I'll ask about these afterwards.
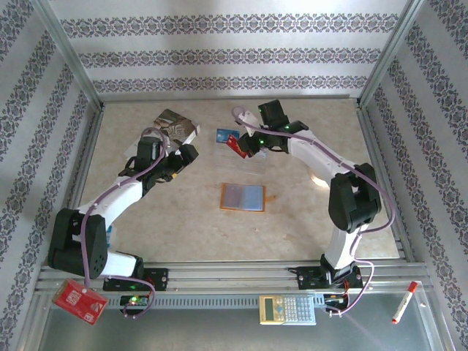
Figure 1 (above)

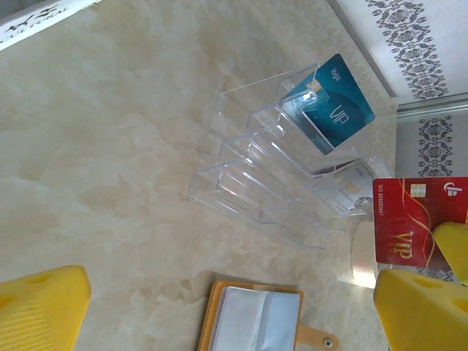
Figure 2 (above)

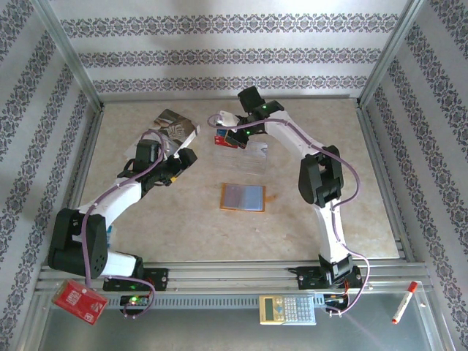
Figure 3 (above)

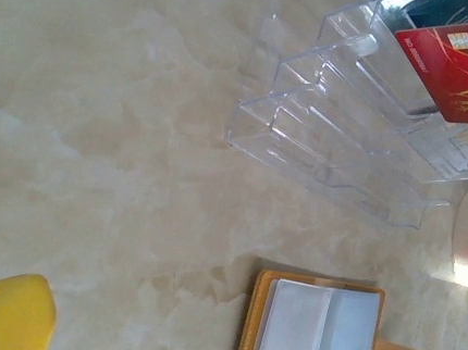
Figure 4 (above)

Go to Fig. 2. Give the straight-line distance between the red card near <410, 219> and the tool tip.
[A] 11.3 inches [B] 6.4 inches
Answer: B
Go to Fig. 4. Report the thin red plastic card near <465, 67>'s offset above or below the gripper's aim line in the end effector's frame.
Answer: up 0.7 inches
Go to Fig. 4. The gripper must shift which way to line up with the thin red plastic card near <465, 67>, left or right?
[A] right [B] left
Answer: A
